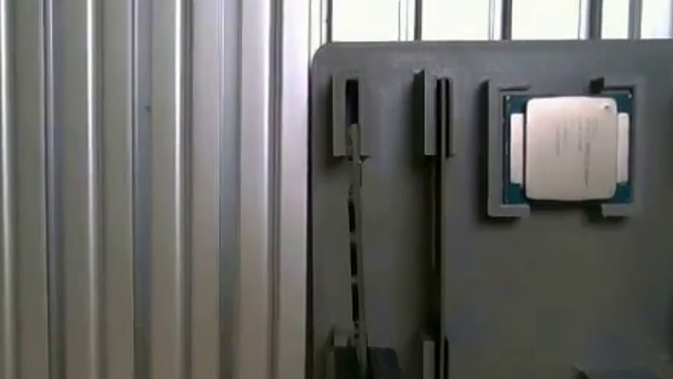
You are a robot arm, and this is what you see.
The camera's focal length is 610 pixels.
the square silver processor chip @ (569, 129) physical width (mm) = 39
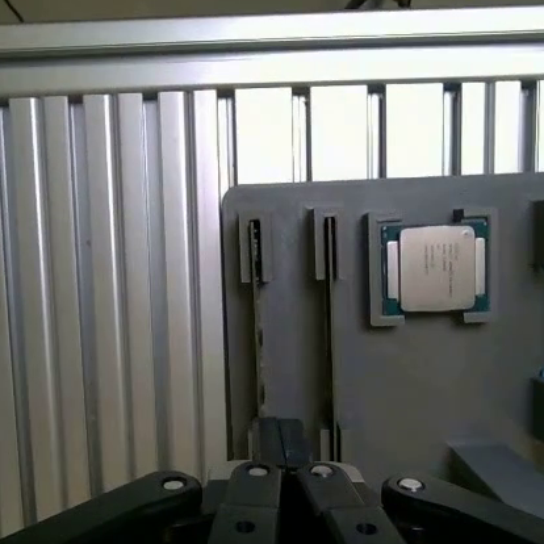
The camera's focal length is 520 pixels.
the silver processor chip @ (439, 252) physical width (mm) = 37
